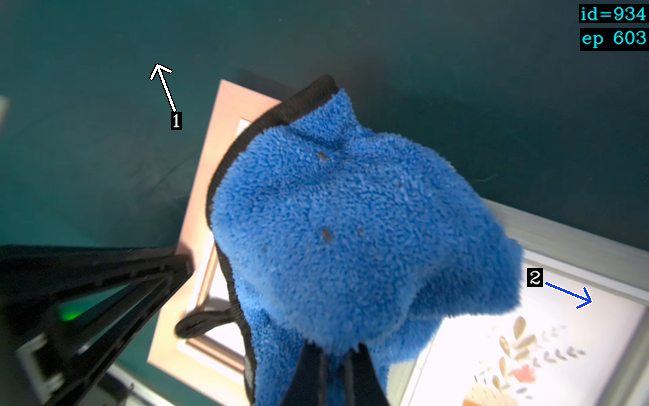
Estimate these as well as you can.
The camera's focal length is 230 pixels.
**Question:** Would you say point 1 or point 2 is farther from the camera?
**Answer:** point 1

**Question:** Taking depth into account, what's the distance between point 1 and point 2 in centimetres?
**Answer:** 31.0 cm

